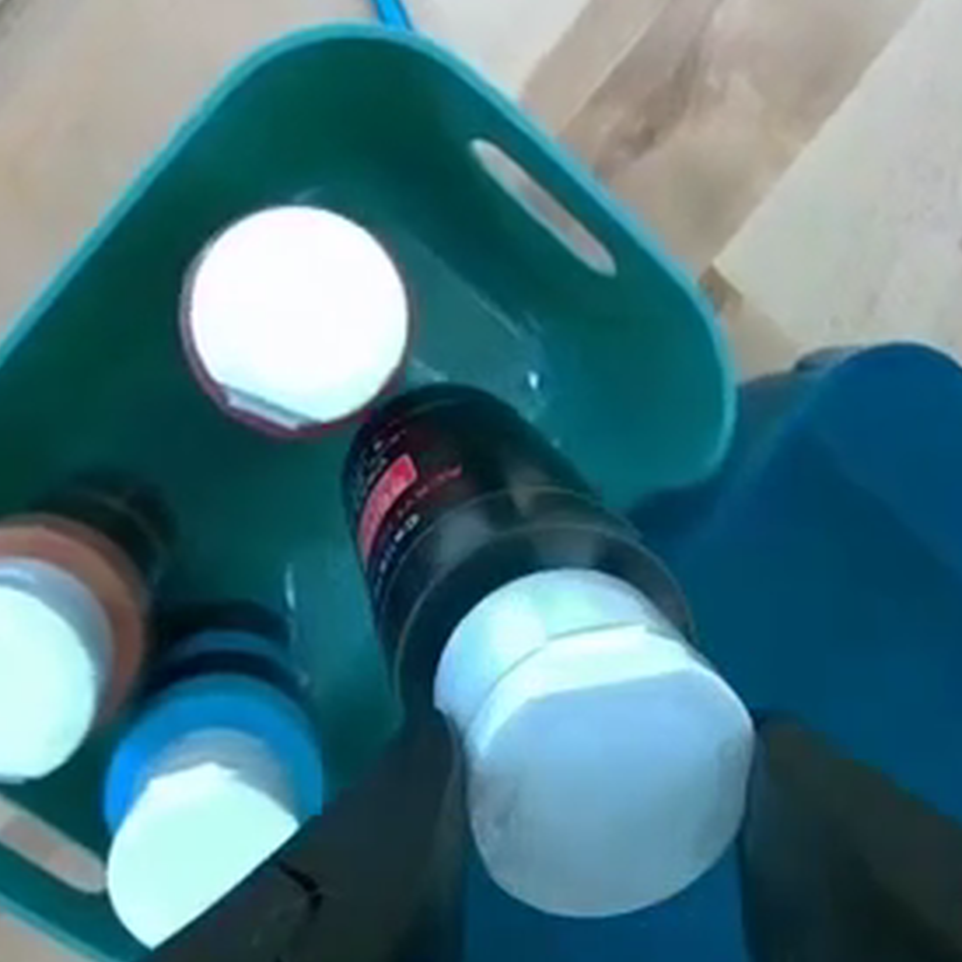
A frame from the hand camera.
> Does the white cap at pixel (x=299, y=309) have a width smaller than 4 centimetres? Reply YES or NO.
YES.
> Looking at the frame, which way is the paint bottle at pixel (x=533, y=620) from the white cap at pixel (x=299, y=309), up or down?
Down.
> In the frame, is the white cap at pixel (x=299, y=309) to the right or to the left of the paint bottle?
Left.
